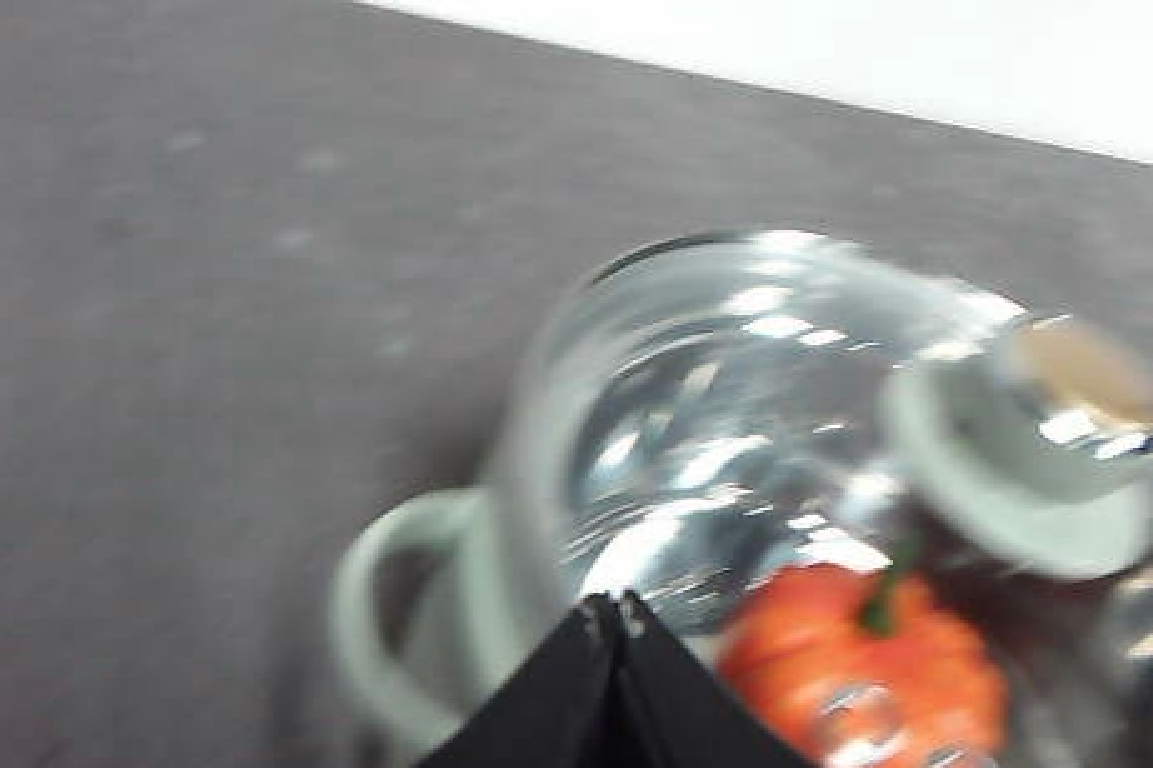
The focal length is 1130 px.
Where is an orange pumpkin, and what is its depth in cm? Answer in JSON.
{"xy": [866, 674], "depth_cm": 29.9}
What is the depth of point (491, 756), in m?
0.091
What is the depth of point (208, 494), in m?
0.407
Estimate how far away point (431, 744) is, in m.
0.226
